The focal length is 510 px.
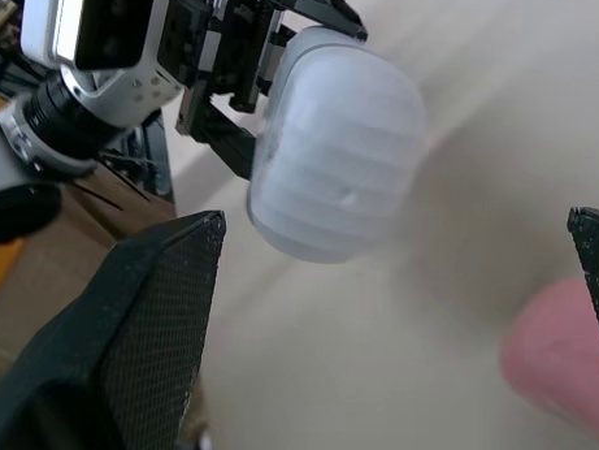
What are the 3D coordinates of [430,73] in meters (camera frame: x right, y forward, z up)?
(0.082, 0.308, 0.095)

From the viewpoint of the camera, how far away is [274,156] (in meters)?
0.158

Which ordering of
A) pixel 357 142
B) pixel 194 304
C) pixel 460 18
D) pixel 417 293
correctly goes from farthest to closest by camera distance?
pixel 460 18
pixel 417 293
pixel 357 142
pixel 194 304

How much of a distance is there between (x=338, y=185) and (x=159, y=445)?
0.319 ft

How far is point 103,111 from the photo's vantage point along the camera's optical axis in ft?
1.082

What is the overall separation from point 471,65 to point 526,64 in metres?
0.038

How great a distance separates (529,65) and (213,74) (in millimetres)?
162

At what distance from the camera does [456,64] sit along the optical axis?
294 millimetres

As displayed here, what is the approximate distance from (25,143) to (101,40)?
17.2 cm

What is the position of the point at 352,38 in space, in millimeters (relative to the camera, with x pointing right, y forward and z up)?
(21, 194, 73)

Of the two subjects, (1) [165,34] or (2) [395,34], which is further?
(2) [395,34]

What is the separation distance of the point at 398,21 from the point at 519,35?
0.128 metres

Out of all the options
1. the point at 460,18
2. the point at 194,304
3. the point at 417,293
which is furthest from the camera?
the point at 460,18

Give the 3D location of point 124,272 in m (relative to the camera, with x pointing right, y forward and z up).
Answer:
(-0.023, 0.071, -0.006)

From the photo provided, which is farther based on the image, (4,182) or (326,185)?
(4,182)

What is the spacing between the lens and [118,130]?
1.149 ft

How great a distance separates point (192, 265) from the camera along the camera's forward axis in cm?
8.6

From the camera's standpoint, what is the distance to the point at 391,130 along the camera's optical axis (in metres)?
0.149

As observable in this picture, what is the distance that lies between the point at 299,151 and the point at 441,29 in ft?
0.755

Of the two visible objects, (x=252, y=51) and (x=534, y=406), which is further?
(x=252, y=51)

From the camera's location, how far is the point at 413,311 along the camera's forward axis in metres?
0.217

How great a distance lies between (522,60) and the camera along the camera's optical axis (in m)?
0.256

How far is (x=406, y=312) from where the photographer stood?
22.0 cm
